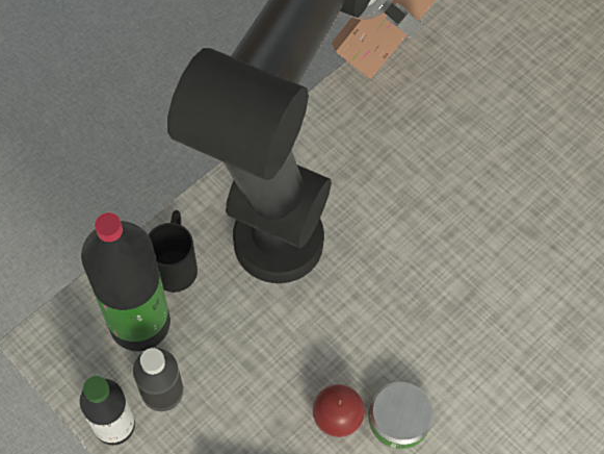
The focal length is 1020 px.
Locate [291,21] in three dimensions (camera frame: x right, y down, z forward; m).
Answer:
(-0.011, -0.221, 1.099)

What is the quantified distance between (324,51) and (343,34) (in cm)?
83.4

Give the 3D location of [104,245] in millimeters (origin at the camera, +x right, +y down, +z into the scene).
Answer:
(-231, 21, 1183)

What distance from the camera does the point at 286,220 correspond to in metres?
1.329

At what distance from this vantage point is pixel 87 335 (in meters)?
1.433

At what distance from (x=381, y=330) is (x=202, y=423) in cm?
28.3

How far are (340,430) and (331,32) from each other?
131.0 centimetres

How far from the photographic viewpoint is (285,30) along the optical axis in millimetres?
1085

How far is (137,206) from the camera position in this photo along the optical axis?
7.235 ft

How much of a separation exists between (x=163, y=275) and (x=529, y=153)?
1.957ft

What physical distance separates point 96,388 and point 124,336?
0.156 meters

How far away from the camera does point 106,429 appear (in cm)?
129.4

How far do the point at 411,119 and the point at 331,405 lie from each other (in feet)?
1.655

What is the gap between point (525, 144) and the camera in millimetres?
1591

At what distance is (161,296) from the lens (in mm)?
1339

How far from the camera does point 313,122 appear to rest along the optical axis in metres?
1.601

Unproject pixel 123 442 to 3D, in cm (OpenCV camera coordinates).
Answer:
(-24.1, 28.9, 136.3)

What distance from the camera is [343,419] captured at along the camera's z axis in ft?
4.359
